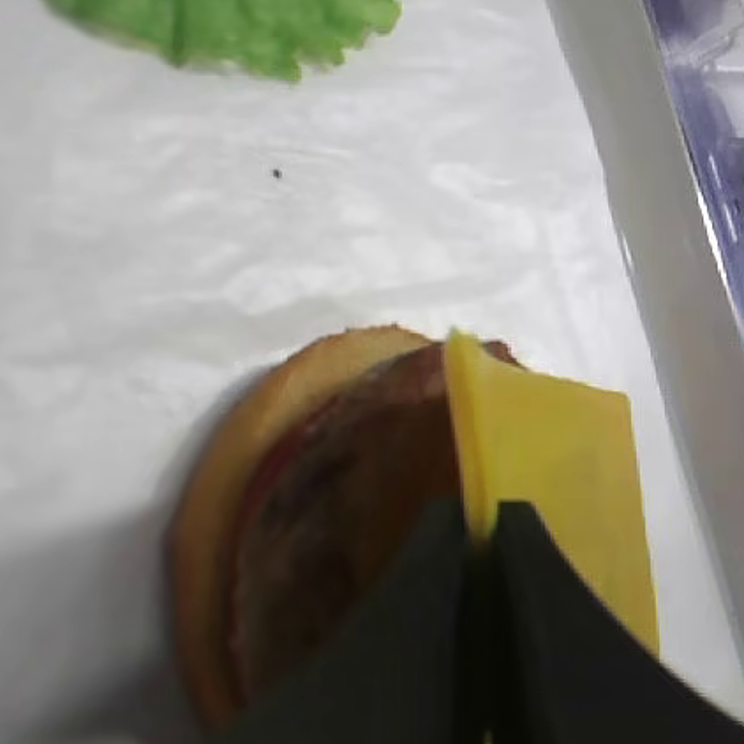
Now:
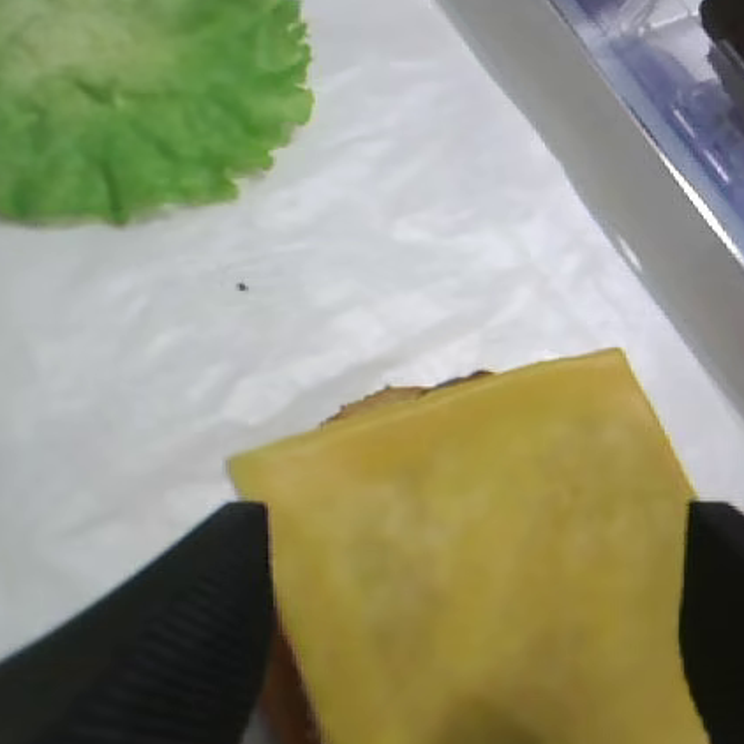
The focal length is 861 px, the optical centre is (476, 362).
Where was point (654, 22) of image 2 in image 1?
[721, 65]
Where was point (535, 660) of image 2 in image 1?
hidden
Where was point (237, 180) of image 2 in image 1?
[302, 65]
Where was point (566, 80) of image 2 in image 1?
[635, 90]
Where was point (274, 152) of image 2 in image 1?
[346, 51]
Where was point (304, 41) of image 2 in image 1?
out of view
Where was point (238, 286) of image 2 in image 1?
[274, 172]
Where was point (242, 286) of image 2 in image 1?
[277, 173]
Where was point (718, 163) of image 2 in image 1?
[732, 220]
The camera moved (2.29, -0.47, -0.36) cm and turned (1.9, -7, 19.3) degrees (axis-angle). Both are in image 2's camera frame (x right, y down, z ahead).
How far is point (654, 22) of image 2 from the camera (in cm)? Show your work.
In image 1: (721, 65)
Lens distortion: small
With the camera's turn undone = (721, 65) rotated by (-1.9, 7, -19.3) degrees = (721, 3)
Disparity in x = 721 − 654 = 67 px
Pixels from centre = 721 − 476 = 245 px
Depth = (focal length × move right − pixels from centre × move ahead) ÷ disparity = (861 × 2.29 − 245 × (-0.36)) ÷ 67 = (1971.69 − (-88.2)) ÷ 67 = 2059.89 ÷ 67 = 30.7 cm
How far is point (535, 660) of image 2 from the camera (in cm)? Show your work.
In image 1: hidden, so can't triangulate
Estimated depth ≈ 14.3 cm
